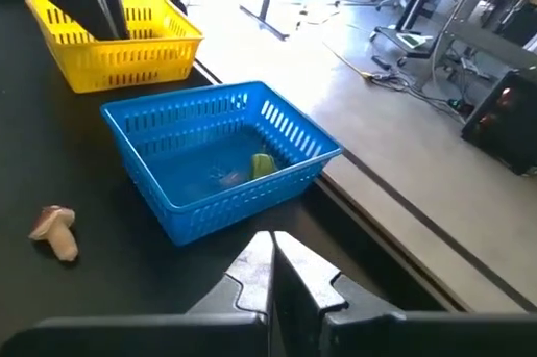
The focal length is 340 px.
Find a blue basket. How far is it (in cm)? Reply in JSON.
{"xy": [217, 156], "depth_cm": 30.9}
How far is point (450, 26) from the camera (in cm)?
269.9
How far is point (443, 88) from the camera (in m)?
2.964
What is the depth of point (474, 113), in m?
2.447
